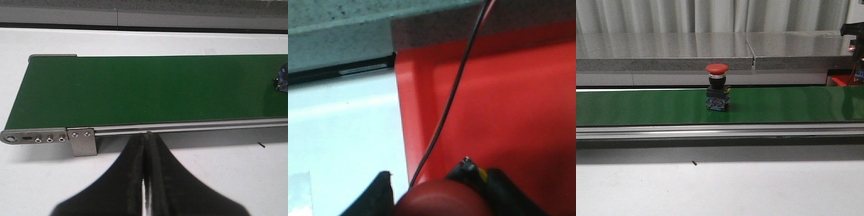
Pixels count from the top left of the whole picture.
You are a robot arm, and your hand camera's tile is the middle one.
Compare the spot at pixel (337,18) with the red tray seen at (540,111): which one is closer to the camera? the spot at pixel (337,18)
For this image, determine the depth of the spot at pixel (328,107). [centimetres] 24.9 centimetres
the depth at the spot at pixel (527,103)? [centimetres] 22.9 centimetres
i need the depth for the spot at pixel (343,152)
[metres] 0.239 metres
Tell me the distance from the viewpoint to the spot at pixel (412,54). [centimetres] 21.5 centimetres
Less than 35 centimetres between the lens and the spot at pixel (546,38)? yes
